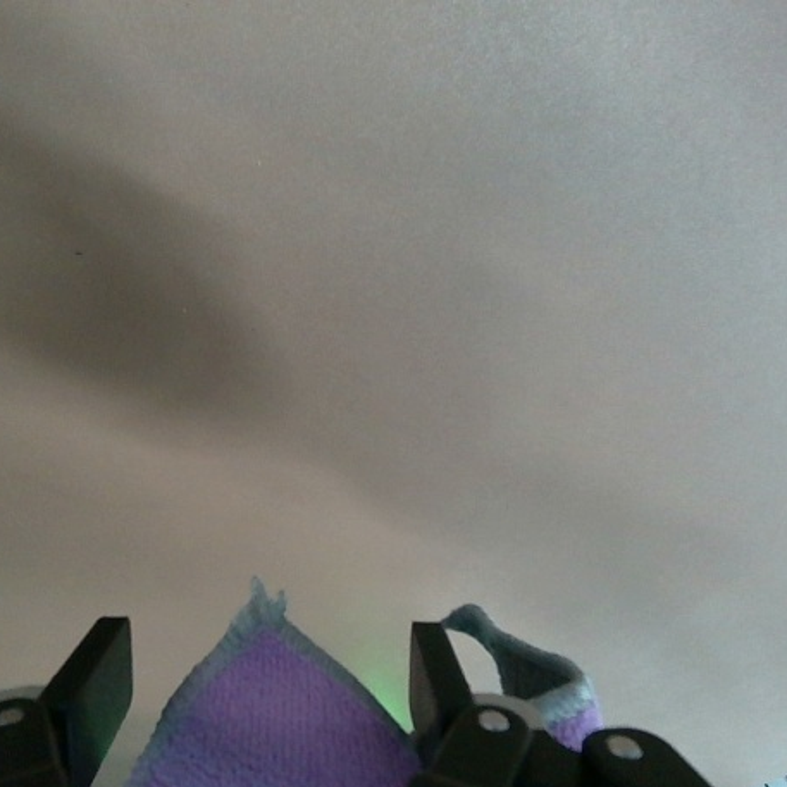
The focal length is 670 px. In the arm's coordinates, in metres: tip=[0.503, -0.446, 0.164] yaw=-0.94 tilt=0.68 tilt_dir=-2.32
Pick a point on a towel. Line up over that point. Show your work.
Towel: pixel (274, 732)
Going straight down, the gripper lands at: (263, 618)
Offset right in the image ~ 0.000 m
Offset up in the image ~ 0.011 m, after correcting for the viewing angle (in raw pixels, the point is below the landing spot)
Image right, in the arm's axes = (cos(yaw), sin(yaw)) = (cos(-0.94), sin(-0.94)) = (0.590, -0.808)
Image up, in the arm's axes = (-sin(yaw), cos(yaw)) = (0.808, 0.590)
Move = offset right * image right + offset up * image up = 0.000 * (0.590, -0.808) + 0.011 * (0.808, 0.590) = (0.009, 0.006) m
Goal = tip + move = (0.503, -0.446) + (0.009, 0.006) = (0.512, -0.440) m
Length of the move = sqrt(0.009**2 + 0.006**2) = 0.011 m
Lined up before moving (within 0.02 m)? 0.011 < 0.02, so yes
